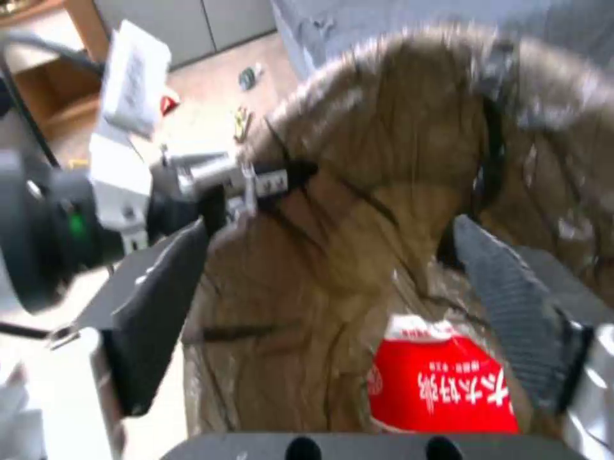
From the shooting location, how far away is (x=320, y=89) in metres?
0.199

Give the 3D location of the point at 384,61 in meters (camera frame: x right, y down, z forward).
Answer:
(0.048, -0.080, 0.194)

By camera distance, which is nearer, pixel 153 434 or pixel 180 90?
pixel 153 434

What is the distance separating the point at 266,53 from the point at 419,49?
69.09 inches

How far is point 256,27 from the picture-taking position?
75.21 inches

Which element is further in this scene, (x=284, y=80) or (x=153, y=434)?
(x=284, y=80)

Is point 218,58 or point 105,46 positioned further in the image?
point 218,58

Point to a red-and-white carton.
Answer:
(441, 383)

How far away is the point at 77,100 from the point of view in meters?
1.749

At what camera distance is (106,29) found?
5.659 feet

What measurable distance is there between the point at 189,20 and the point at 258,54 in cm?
44.2

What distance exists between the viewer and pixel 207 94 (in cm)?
160.6

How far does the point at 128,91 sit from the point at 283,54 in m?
1.690

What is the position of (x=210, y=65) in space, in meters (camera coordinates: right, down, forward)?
(-0.589, -0.741, 1.852)

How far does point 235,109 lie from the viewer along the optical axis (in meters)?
1.430

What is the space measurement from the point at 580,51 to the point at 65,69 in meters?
2.238

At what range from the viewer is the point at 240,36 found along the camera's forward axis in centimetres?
191.1

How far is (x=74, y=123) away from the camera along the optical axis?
5.372 ft
